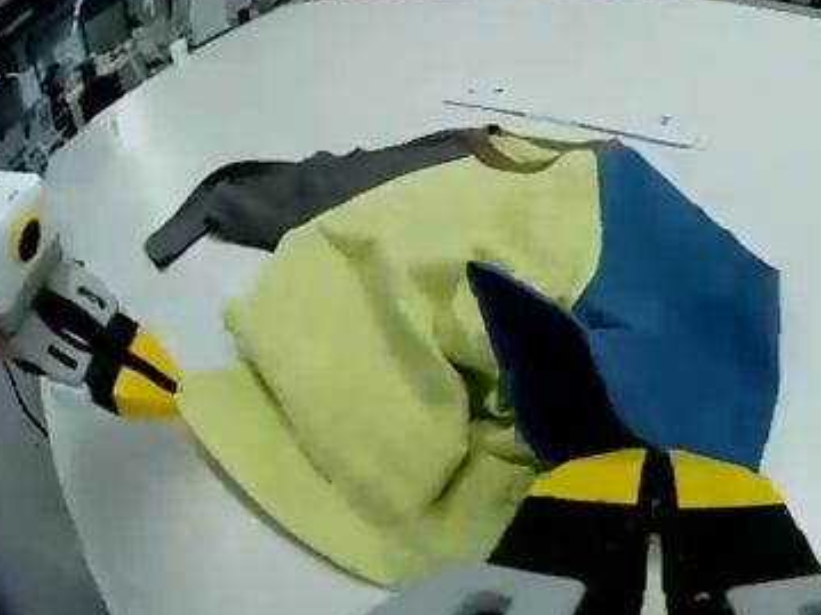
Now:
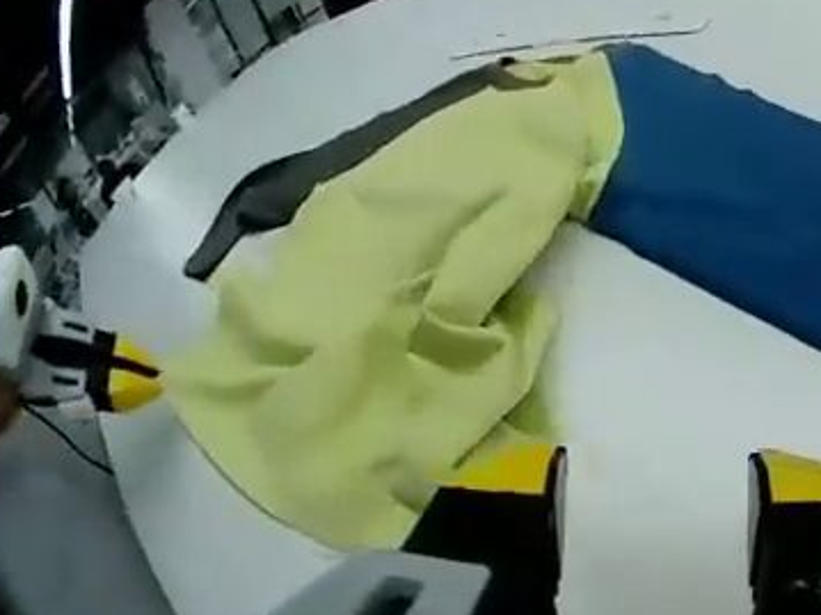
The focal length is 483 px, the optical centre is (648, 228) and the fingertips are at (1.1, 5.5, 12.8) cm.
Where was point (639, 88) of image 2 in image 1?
[622, 205]
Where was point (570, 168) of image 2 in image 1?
[543, 277]
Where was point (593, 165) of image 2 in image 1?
[567, 281]
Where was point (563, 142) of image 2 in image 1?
[539, 247]
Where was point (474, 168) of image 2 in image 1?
[450, 250]
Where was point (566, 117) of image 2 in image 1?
[545, 219]
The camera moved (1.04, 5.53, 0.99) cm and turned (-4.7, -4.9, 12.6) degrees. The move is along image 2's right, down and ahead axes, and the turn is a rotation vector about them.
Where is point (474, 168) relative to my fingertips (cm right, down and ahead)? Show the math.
In image 1: (450, 250)
Lens distortion: too large to triangulate
Depth by eye ≈ 30.1 cm
Right of the camera ≈ -11.4 cm
Down from the camera ≈ -4.0 cm
Offset = (right, down, depth) − fingertips = (-11.4, -4.0, 30.1) − (1.1, 5.5, 12.8) = (-12.5, -9.5, 17.3) cm
Is that point where the fingertips would close? no
